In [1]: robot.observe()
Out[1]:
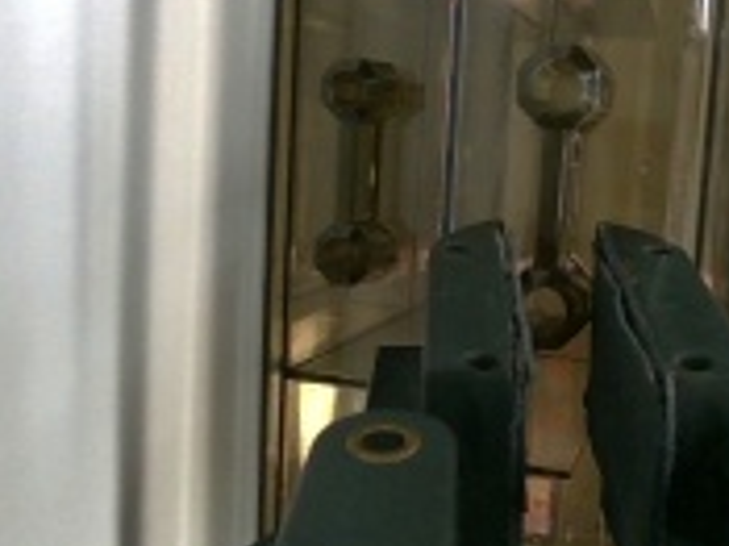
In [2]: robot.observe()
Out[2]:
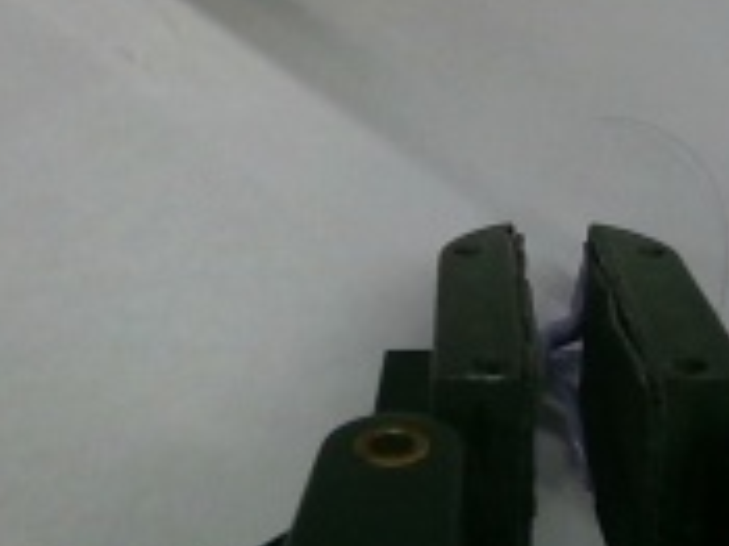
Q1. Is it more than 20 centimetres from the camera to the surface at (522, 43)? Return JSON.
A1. {"answer": false}

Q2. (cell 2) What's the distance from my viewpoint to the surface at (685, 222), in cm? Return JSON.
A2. {"answer_cm": 11.8}

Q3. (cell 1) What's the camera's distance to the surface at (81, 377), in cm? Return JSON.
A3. {"answer_cm": 11.9}

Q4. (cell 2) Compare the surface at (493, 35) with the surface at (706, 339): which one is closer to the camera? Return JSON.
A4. {"answer": "surface at (706, 339)"}

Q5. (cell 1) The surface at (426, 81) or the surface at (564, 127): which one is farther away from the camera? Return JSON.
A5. {"answer": "surface at (426, 81)"}

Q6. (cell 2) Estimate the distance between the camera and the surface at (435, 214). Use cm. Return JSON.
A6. {"answer_cm": 11.8}

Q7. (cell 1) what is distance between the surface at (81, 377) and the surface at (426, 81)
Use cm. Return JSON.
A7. {"answer_cm": 6.6}

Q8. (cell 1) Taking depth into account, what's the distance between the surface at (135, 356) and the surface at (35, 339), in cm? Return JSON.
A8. {"answer_cm": 2.0}

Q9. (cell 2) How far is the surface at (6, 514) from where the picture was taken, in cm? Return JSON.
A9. {"answer_cm": 10.6}

